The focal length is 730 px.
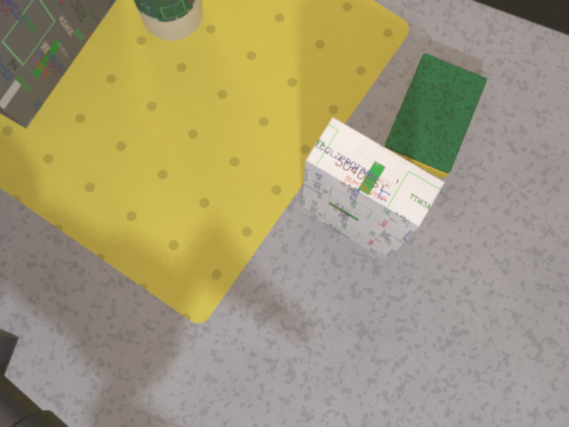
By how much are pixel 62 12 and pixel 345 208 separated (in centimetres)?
30.2

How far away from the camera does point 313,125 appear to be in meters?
0.696

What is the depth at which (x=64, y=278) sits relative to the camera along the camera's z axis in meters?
0.670

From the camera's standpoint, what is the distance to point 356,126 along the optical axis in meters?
0.697

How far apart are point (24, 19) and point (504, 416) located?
52.6cm

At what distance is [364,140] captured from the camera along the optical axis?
0.512 metres

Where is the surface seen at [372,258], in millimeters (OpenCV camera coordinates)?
(81, 42, 672)

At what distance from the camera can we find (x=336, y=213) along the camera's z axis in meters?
0.607

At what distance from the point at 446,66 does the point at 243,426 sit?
1.231 ft

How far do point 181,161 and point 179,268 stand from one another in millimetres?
101

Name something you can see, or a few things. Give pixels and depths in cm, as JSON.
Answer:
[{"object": "sponge", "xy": [435, 115], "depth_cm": 67.1}, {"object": "box", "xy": [366, 190], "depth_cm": 50.5}]

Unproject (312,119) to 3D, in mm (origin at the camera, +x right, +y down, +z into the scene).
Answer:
(27, -90, 698)

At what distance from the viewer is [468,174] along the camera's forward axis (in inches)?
27.05

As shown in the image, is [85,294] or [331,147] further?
[85,294]

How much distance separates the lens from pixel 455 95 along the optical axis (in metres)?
0.674

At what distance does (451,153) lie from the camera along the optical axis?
0.664 meters
